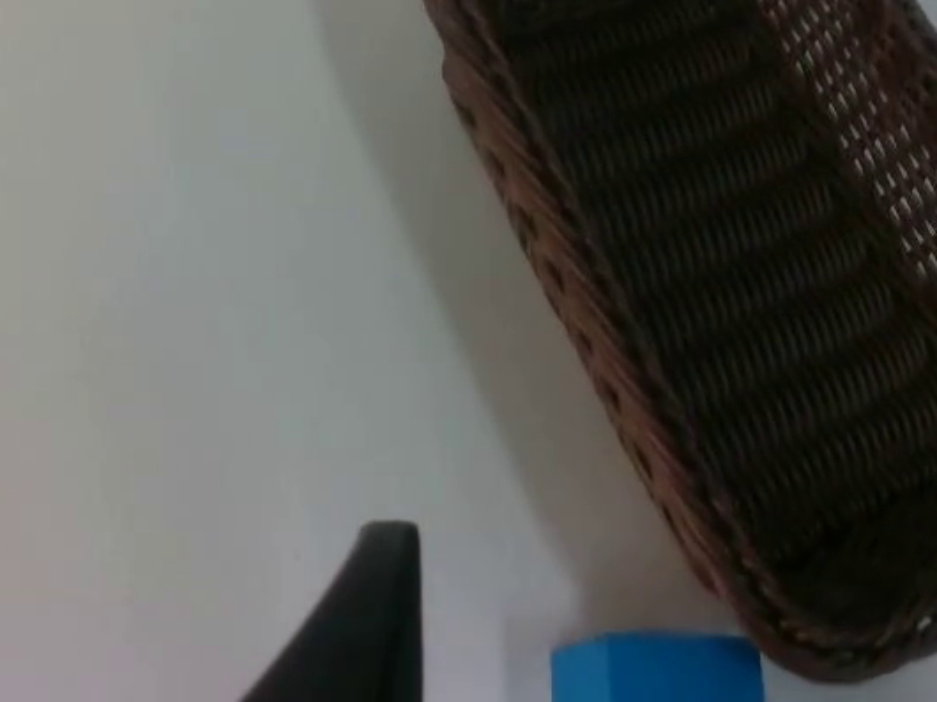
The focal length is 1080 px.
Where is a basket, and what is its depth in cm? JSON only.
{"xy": [540, 216], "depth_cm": 37.2}
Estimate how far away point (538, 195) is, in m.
0.364
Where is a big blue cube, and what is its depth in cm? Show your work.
Location: (655, 672)
Opposite edges: (550, 666), (761, 666)
Apparent size = 761 - 550 = 211 px
Physical size: about 6.7 cm
Depth = focal length * physical size / apparent size = 1080 * 6.7 / 211 = 34.3 cm
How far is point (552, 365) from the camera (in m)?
0.403
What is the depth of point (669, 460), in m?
0.331
